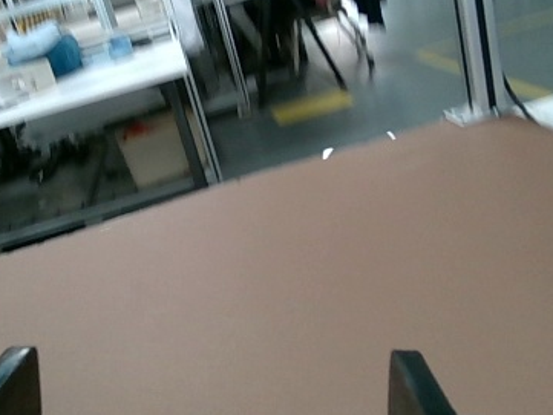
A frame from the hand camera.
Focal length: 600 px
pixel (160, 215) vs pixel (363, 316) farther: Pixel (160, 215).
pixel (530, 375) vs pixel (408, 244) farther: Pixel (408, 244).
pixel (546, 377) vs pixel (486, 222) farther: Pixel (486, 222).
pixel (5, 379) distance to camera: 13.4 centimeters.
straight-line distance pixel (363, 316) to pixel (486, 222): 15.8 centimeters.
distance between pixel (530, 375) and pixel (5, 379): 33.6 centimeters.
